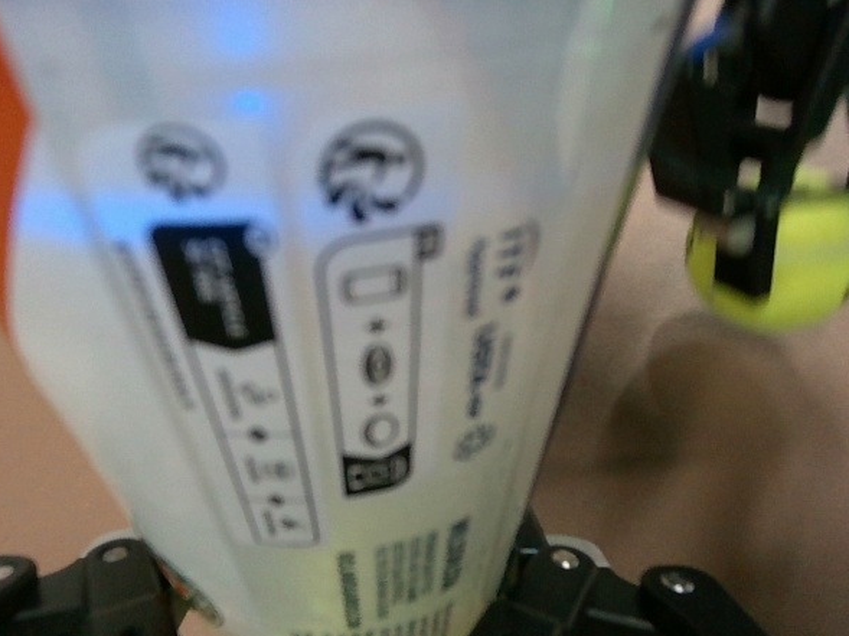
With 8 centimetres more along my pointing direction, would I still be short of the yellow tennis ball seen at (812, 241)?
no

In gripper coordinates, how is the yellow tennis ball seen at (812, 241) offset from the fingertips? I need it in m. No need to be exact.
right: 0.16 metres; up: 0.08 metres; forward: 0.05 metres

